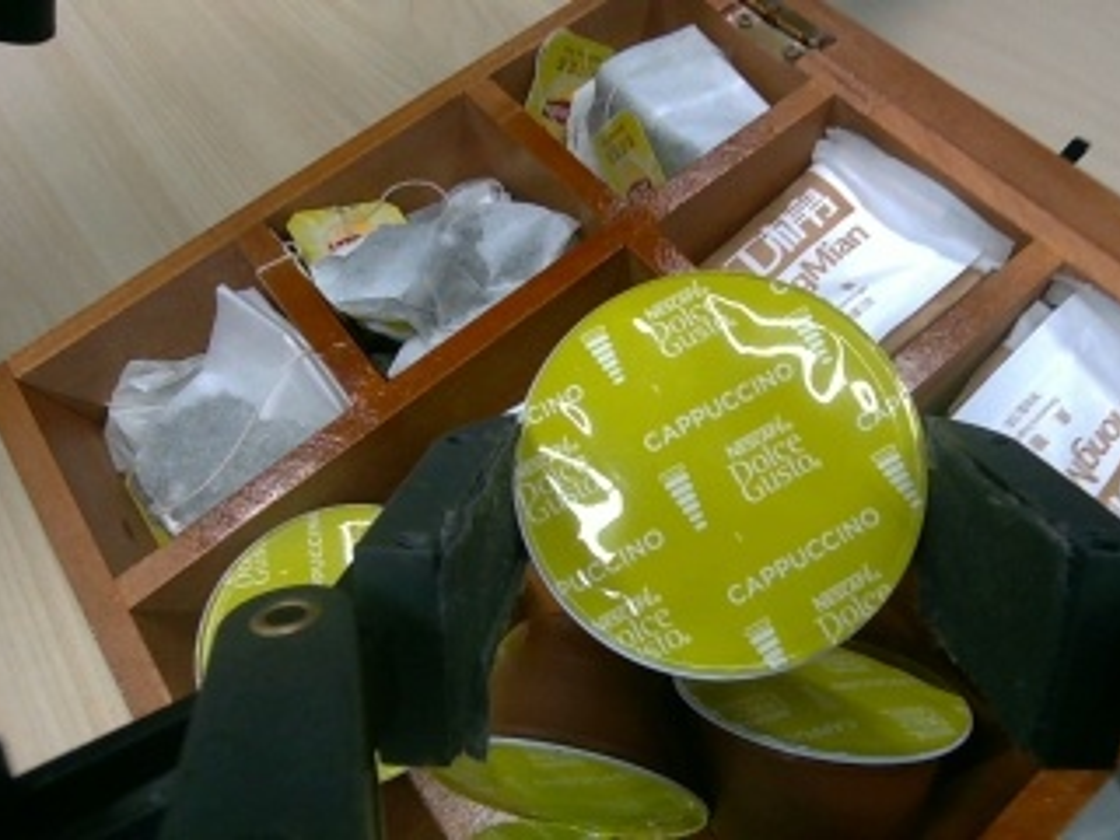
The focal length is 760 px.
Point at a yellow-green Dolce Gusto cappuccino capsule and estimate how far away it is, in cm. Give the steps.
Pixel: (719, 449)
Endpoints: (516, 476), (922, 476)
Span in pixels = 922 - 516 = 406 px
Actual span ≈ 4.6 cm
Depth = focal length × actual span / span in pixels = 760 × 4.6 / 406 = 8.6 cm
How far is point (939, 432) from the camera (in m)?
0.089
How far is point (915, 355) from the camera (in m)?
0.146
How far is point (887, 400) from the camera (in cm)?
8.4
